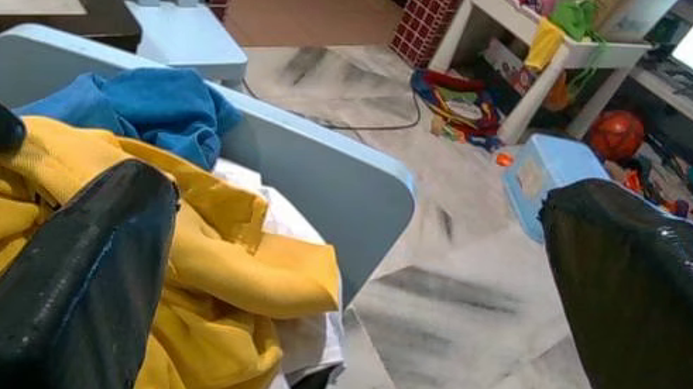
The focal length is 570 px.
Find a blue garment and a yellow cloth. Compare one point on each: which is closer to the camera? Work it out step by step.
Blue garment: pixel (164, 107), depth ≈ 40.7 cm
Yellow cloth: pixel (549, 34), depth ≈ 168.7 cm
Compare the depths: 40.7 < 168.7
Closer to the camera: blue garment
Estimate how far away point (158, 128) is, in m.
0.410
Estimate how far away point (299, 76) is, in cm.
177.3
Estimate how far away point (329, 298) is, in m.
0.324
